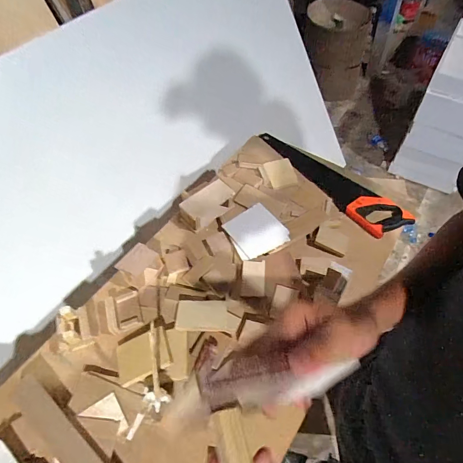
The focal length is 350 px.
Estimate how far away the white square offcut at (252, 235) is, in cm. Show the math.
Endpoints: (240, 258), (288, 229)
True span ≈ 14.2 cm
Span in pixels = sqrt((288 - 240)^2 + (258 - 229)^2) = 56 px
Distance from the camera = focal length * true span / span in pixels = 350 * 14.2 / 56 = 88.8 cm
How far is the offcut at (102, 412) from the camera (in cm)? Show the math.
Endpoints: (78, 416), (115, 393)
True span ≈ 8.0 cm
Span in pixels = sqrt((115 - 78)^2 + (416 - 393)^2) = 44 px
Distance from the camera = focal length * true span / span in pixels = 350 * 8.0 / 44 = 63.6 cm
